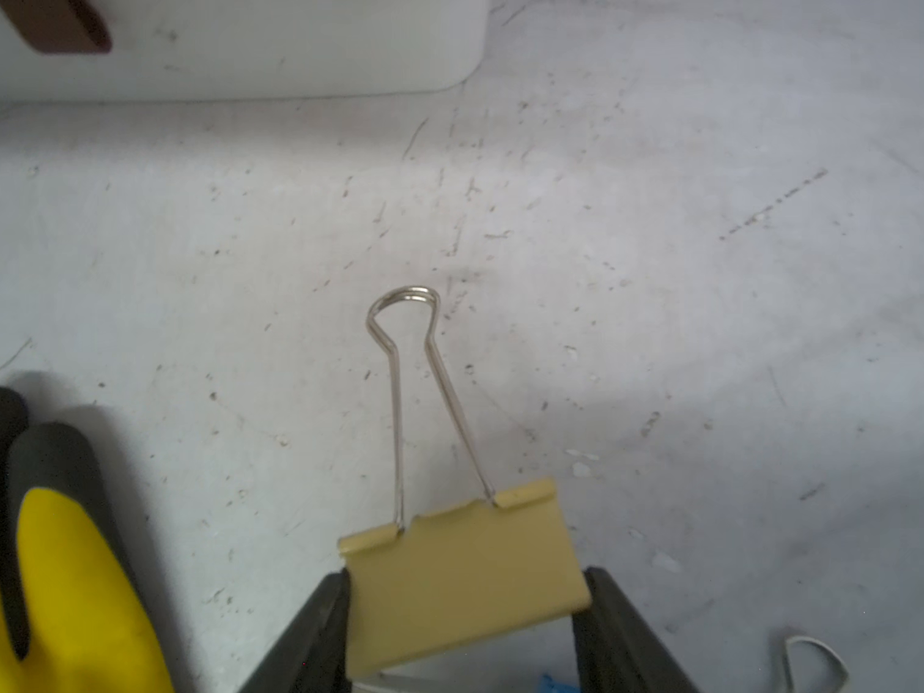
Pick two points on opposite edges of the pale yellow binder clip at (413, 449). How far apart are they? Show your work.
Actual size ≈ 10.0 cm
Endpoints: (371, 306), (471, 642)
Size in the image = sqrt((471 - 371)^2 + (642 - 306)^2) = 351 px
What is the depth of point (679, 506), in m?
0.13
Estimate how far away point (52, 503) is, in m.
0.11
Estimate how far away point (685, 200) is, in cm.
15.9
